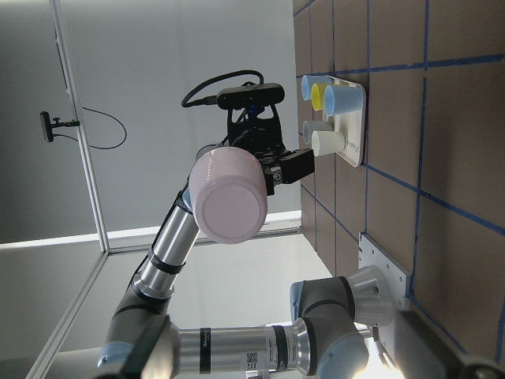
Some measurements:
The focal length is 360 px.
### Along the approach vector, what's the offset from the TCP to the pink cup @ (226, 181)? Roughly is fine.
Around 17 centimeters forward.

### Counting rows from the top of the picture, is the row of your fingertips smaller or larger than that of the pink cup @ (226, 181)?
The row number is larger for the fingertips.

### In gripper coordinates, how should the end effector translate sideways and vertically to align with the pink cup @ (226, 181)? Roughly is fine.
Go 4 centimeters left and 5 centimeters up.

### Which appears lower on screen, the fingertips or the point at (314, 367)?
The point at (314, 367) is lower in the picture.

